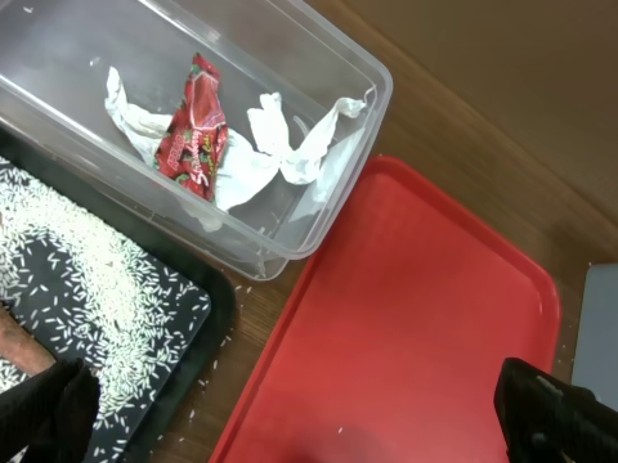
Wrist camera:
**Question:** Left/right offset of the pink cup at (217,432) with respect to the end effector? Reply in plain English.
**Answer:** I can't answer that: there isn't a pink cup in the photo.

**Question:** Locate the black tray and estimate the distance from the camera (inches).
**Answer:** (174,309), 12.9in

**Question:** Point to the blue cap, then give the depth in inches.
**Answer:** This image doesn't seem to have a blue cap in it.

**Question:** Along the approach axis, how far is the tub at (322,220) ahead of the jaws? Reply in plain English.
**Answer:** 7.6in.

